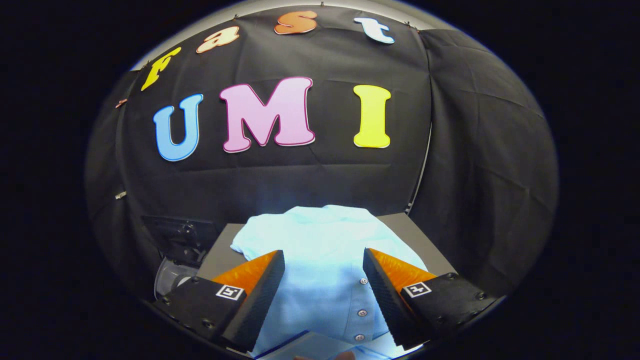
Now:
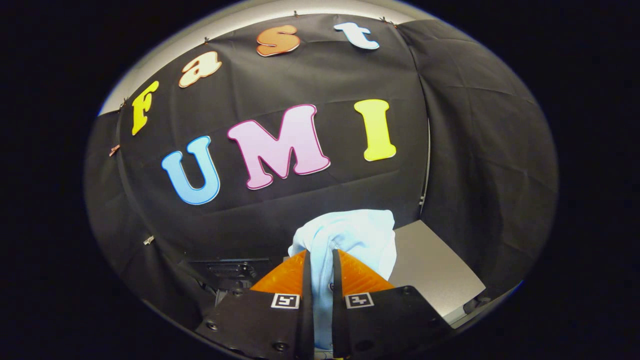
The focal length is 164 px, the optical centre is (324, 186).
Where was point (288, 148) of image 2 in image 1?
[274, 115]
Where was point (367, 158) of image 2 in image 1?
[356, 142]
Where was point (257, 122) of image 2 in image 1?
[250, 87]
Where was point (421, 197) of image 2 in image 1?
[409, 203]
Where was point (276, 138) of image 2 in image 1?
[264, 103]
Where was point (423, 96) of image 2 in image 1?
[430, 96]
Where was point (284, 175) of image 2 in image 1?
[263, 142]
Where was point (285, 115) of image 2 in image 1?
[280, 84]
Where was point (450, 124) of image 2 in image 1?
[454, 127]
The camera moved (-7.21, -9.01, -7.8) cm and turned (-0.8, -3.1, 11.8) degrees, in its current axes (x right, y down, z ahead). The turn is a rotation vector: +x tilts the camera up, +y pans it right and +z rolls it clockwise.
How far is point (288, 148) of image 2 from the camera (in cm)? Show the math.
Same point in image 1: (274, 115)
Lens distortion: too large to triangulate
Estimated depth ≈ 62.3 cm
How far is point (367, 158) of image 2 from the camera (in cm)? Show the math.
Same point in image 1: (356, 142)
Lens distortion: too large to triangulate
Estimated depth ≈ 69.6 cm
